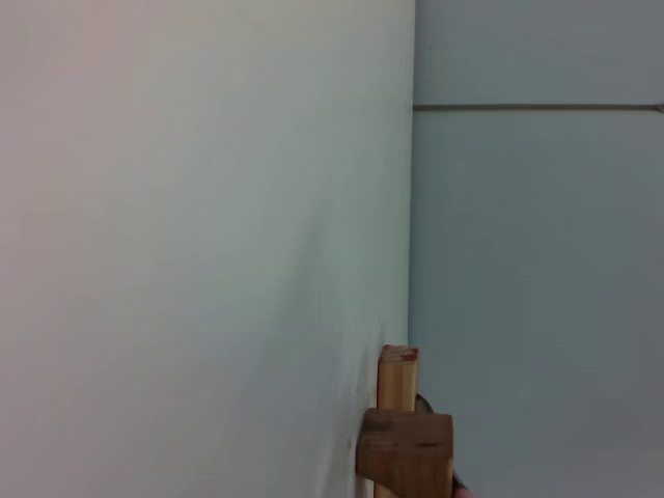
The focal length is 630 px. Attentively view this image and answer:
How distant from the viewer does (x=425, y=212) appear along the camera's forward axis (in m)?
0.47

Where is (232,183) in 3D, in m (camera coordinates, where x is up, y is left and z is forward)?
(0.008, 0.011, 0.074)

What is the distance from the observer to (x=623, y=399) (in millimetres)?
486

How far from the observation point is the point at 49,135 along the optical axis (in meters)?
0.04

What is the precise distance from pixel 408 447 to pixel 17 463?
17.0cm

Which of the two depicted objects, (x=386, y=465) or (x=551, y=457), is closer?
(x=386, y=465)

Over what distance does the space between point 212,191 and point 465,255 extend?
424mm

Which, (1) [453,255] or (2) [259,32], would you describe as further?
(1) [453,255]

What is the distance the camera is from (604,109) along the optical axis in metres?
0.42

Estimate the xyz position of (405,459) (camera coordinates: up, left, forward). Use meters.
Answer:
(-0.063, -0.024, 0.192)

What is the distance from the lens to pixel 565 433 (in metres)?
0.51

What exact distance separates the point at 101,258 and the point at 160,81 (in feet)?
0.06

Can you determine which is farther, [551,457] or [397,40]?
[551,457]

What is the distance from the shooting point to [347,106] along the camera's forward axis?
0.513ft

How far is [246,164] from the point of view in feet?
0.26

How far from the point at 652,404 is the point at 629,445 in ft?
0.14

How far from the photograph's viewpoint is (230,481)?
0.255 ft

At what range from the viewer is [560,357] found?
485mm

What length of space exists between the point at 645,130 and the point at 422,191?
0.494ft

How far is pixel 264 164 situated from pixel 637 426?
49.7 cm

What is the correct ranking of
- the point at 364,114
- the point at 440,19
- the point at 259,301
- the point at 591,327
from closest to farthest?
the point at 259,301, the point at 364,114, the point at 440,19, the point at 591,327

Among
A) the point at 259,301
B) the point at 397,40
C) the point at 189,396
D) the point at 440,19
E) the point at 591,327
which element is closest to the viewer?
the point at 189,396

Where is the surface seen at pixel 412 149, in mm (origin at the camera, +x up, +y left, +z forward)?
(73, -62, 452)
